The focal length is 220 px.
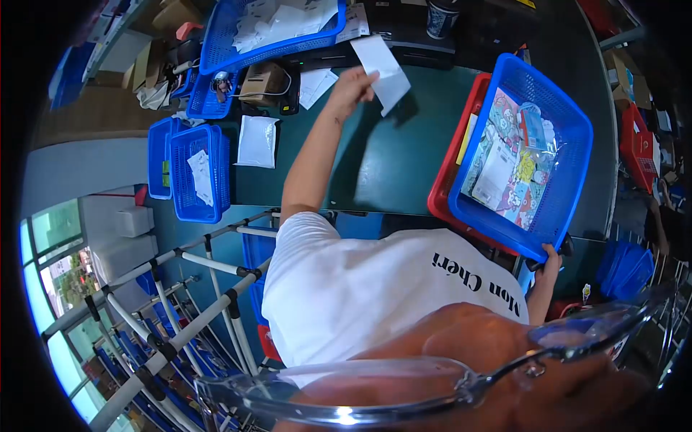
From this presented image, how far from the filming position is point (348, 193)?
0.70m

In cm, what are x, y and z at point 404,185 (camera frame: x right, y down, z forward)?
(13.0, -11.5, 68.8)

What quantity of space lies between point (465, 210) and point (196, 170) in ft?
3.11

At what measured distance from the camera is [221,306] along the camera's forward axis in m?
0.43

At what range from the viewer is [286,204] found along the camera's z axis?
415 mm

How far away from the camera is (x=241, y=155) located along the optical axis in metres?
0.70

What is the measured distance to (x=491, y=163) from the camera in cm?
45.9

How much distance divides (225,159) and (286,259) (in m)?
0.67

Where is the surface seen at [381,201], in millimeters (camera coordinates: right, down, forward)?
(57, -64, 708)

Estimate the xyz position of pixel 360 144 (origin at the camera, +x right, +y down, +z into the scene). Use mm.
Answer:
(-9, -239, 664)

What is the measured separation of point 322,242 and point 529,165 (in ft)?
1.90

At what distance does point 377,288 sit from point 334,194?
522 millimetres

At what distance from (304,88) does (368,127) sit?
0.27m

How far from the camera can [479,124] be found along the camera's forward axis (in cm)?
39.3

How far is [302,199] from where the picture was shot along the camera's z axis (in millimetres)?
421

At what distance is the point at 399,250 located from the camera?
0.27 metres

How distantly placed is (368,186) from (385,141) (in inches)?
5.95

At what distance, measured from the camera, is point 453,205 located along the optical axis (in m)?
0.43
